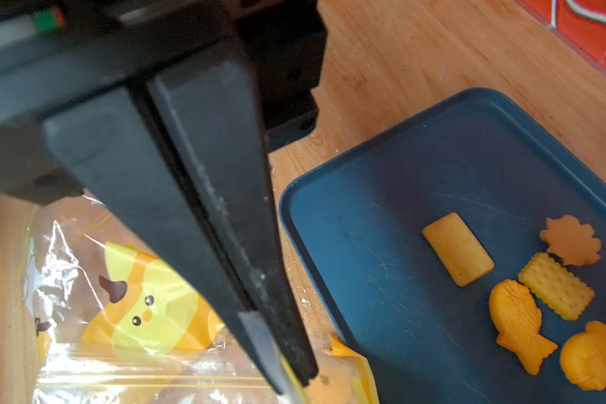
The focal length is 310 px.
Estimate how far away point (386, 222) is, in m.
0.29
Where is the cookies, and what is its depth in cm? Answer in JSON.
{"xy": [554, 284], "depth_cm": 24.8}
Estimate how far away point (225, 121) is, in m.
0.07
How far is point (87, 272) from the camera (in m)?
0.24
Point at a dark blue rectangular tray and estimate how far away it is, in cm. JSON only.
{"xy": [387, 264], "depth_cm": 27.5}
